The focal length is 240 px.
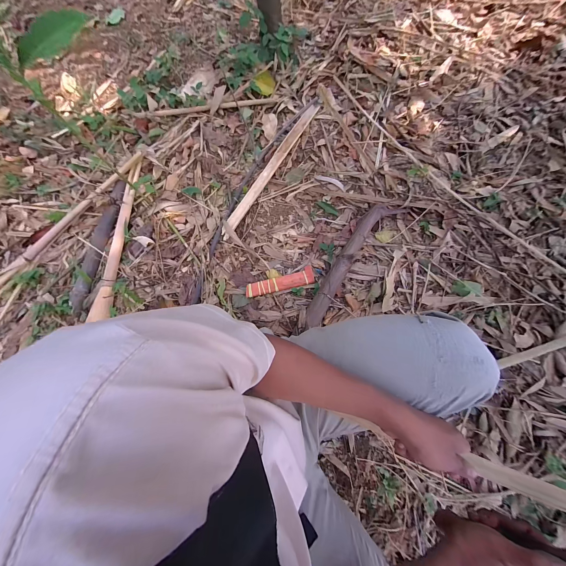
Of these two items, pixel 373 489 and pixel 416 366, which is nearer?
pixel 416 366

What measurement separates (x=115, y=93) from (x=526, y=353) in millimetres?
1892

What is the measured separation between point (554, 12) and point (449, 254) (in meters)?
1.54

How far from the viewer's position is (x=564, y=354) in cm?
73.9

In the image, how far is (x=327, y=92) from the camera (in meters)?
1.07

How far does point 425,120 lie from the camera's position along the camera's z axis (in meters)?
1.06

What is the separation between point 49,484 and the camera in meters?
0.07

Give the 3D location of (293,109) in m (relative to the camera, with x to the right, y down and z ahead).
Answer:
(0.045, -0.762, 1.054)

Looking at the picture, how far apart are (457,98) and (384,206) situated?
28.60 inches

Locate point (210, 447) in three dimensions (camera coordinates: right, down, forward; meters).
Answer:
(-0.039, 0.088, 0.130)

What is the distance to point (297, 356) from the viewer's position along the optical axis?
312mm

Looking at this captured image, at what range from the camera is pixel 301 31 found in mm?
1189

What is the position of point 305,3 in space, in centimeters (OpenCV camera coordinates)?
(11.6, -145.8, 125.4)

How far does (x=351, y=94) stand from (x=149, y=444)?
1379mm

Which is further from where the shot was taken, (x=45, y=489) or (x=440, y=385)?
(x=440, y=385)

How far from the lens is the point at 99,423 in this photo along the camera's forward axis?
8.9cm

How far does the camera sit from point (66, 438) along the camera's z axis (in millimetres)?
82

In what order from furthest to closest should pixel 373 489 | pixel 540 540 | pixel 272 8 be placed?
pixel 272 8 > pixel 373 489 > pixel 540 540

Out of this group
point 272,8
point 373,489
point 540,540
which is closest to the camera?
point 540,540

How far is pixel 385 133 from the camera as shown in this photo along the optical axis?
1.01 m

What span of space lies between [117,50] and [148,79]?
0.34 m

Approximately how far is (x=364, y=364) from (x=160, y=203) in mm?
912

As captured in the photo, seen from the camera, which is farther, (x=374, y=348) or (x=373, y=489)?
(x=373, y=489)
